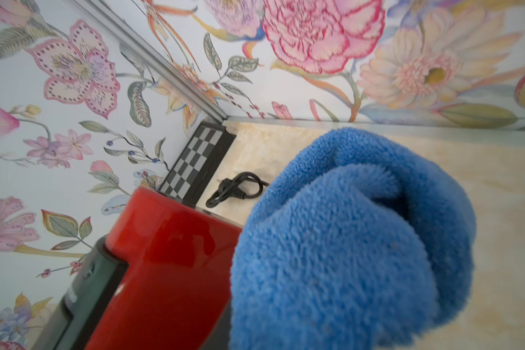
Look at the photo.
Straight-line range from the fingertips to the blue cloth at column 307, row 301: 50 mm.
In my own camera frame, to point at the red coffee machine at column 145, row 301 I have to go down.
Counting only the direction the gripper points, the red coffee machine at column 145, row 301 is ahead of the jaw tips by 42 mm.
